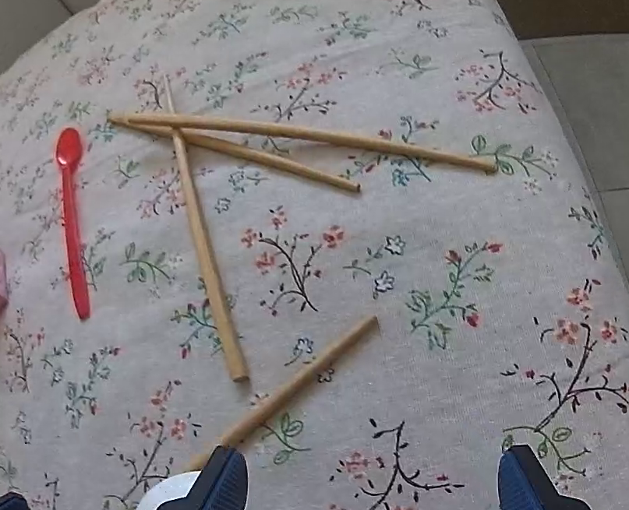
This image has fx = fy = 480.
Question: How far is the point at (x=117, y=428) from me, looking through this camera?
Answer: 22.8 centimeters

Question: Give me the direct distance from the point at (x=476, y=117) to the point at (x=65, y=203).
Answer: 28.0 centimeters

Question: Which lies at the greater depth: the point at (x=65, y=203) or the point at (x=447, y=308)?
Answer: The point at (x=65, y=203)

Question: How far away from the viewer does the point at (x=337, y=110) sit?
Answer: 26.9 centimeters

Question: Estimate depth: the point at (x=623, y=483).
Answer: 14.1 centimeters

Question: Find the depth of the point at (x=476, y=117).
Answer: 23.4 centimeters

Question: What's the distance to the point at (x=455, y=37) from the camera position?
Answer: 26.8 centimeters

Question: what's the real distance the point at (x=337, y=110) to the point at (x=447, y=308)
Answer: 13.6 centimeters

